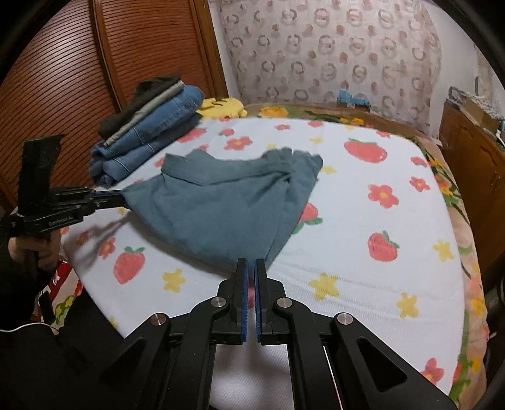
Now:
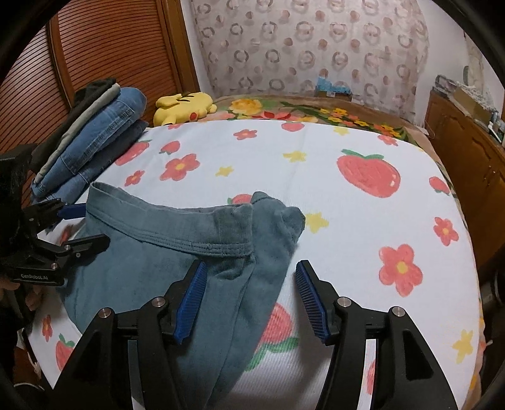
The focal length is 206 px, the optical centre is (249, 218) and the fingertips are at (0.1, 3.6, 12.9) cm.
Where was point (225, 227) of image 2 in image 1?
[273, 158]
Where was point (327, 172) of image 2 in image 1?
[337, 149]
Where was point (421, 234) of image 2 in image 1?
[399, 182]
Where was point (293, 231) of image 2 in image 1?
[316, 165]
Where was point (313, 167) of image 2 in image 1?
[328, 146]
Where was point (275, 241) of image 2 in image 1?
[307, 167]
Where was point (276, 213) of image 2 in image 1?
[307, 155]
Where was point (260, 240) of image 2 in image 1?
[297, 166]
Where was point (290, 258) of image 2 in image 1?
[315, 180]
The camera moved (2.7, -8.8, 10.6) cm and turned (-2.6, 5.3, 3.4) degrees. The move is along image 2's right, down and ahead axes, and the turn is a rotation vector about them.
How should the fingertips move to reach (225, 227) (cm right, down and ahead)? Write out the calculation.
Match in image 1: (273, 158)
Lens distortion: small
Corrected for the turn = (273, 158) rotated by (2.6, -5.3, -3.4) degrees = (250, 147)
Parallax in y = 147 - 227 = -80 px
Pixels from centre = 147 - 218 = -71 px
Depth = (focal length * move down - pixels from centre * move ahead) / parallax = (206 * (-8.8) - (-71) * 10.6) / (-80) = (-1812.8 - (-752.6)) / (-80) = -1060.2 / (-80) = 13.3 cm
Right of the camera = (x - centre x) * depth / focal length = (225 - 249) * 13.3 / 206 = -1.5 cm
Down from the camera = (y - centre y) * depth / focal length = (227 - 218) * 13.3 / 206 = 0.6 cm
From the fingertips = (right, down, depth) - fingertips = (-1.5, 0.6, 13.3) - (0.1, 3.6, 12.9) = (-1.6, -3.0, 0.4) cm
Between the fingers? no
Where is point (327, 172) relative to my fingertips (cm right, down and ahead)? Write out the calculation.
Match in image 1: (337, 149)
Lens distortion: too large to triangulate
Estimated depth ≈ 21.2 cm
Right of the camera ≈ 8.7 cm
Down from the camera ≈ -5.1 cm
From the fingertips = (right, down, depth) - fingertips = (8.7, -5.1, 21.2) - (0.1, 3.6, 12.9) = (8.6, -8.7, 8.3) cm
Between the fingers? no
